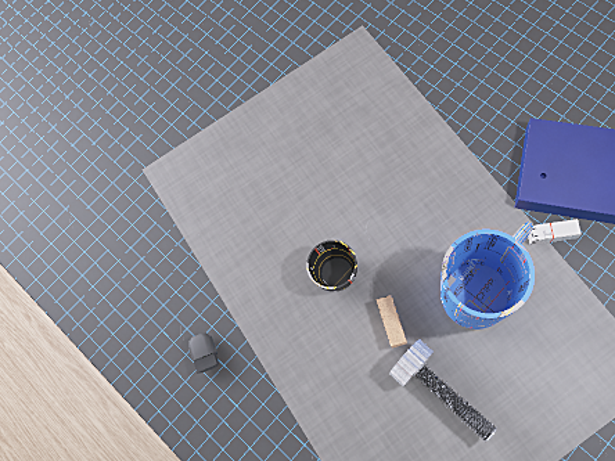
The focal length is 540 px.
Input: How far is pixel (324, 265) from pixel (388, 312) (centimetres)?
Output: about 10 cm
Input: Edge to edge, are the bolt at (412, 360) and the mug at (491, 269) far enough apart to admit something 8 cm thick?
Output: no
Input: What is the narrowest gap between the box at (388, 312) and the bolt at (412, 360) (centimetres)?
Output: about 1 cm
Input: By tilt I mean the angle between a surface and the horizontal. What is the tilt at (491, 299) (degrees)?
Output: about 0°
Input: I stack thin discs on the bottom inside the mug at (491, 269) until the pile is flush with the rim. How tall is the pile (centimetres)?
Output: about 10 cm
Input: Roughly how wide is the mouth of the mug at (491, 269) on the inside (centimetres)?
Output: about 8 cm
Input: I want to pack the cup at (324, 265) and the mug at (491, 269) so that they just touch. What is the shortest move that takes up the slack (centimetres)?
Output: about 9 cm
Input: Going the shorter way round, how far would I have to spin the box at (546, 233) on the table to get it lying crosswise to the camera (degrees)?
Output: about 5°
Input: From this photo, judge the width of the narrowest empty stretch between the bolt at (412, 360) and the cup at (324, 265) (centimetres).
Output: about 9 cm
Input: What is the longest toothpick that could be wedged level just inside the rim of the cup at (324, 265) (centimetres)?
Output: about 5 cm
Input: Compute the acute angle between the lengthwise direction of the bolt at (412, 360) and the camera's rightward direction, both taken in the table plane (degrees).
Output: about 44°
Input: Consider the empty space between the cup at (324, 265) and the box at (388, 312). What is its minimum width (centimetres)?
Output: about 3 cm
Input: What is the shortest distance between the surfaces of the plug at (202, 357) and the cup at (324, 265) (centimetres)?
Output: about 13 cm
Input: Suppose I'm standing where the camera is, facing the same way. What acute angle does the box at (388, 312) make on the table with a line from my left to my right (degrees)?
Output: about 75°
